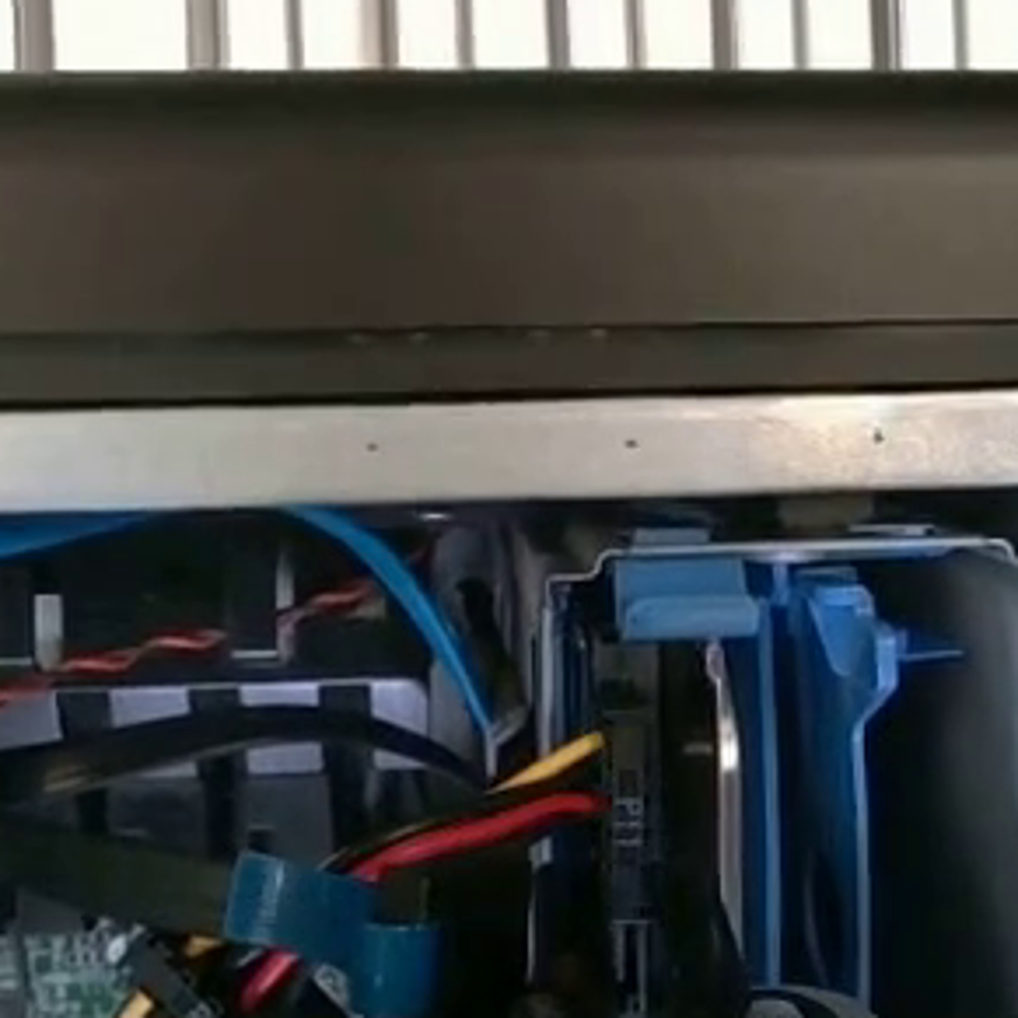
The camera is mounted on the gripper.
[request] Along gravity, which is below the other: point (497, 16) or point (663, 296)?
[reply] point (497, 16)
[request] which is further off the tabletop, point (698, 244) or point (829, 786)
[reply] point (698, 244)
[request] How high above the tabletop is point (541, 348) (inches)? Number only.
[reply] 7.0
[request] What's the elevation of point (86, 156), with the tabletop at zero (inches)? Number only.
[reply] 7.0
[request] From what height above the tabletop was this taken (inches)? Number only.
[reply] 13.0
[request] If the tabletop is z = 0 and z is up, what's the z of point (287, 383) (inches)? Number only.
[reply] 7.0
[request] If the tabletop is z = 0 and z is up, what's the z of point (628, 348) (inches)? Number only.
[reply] 7.0
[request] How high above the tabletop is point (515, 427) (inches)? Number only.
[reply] 7.0
